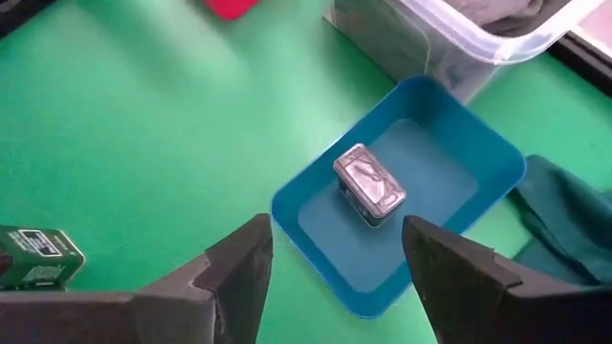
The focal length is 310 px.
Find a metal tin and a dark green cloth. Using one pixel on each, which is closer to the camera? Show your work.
Metal tin: pixel (370, 182), depth ≈ 23.7 cm
Dark green cloth: pixel (564, 220), depth ≈ 26.8 cm
Depths: 23.7 < 26.8
Answer: metal tin
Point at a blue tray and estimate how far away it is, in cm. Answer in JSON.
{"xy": [459, 182], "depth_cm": 30.9}
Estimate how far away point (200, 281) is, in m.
0.061
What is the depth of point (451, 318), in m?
0.075
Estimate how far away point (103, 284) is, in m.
0.335
